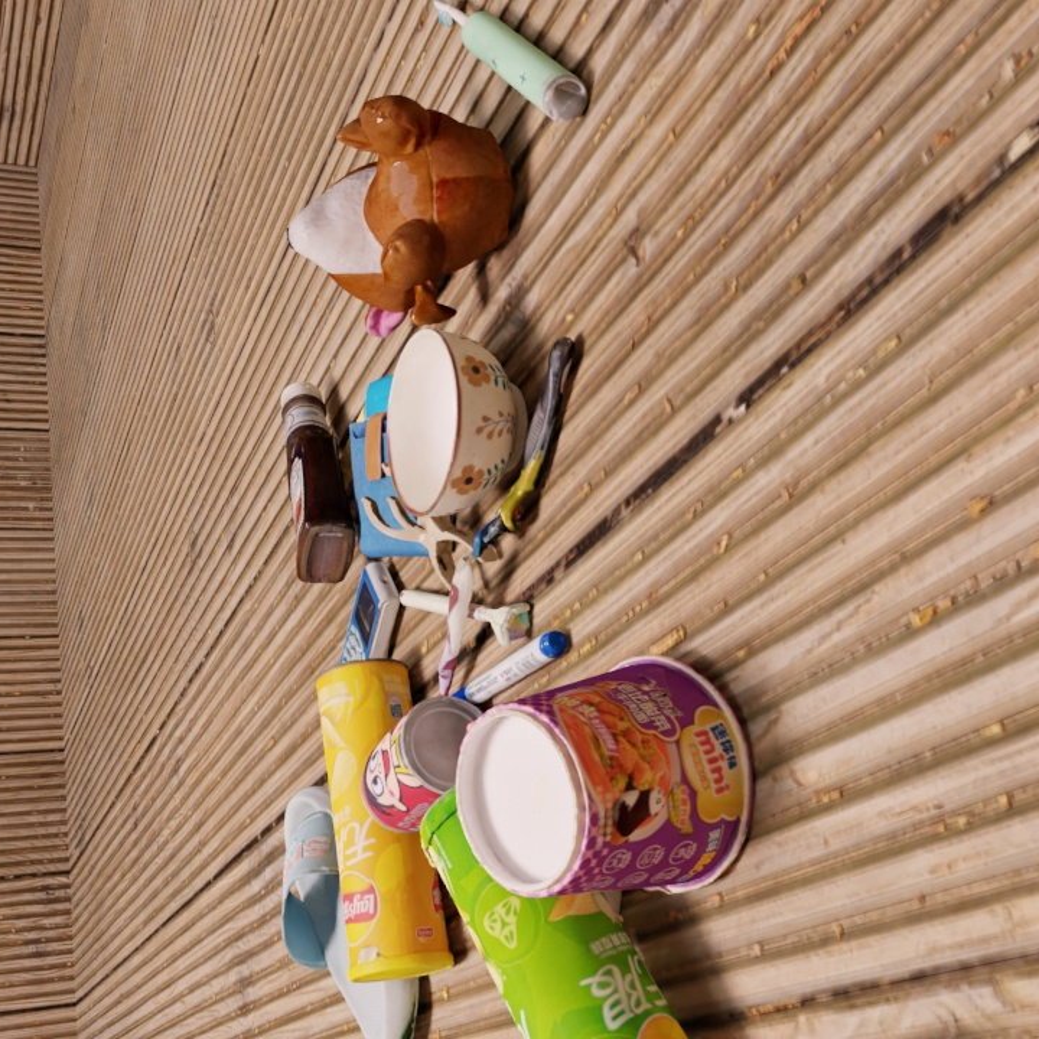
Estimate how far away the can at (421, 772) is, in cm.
85.3
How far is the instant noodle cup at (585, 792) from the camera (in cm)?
60.0
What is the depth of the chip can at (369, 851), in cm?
92.2
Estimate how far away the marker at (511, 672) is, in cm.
80.5
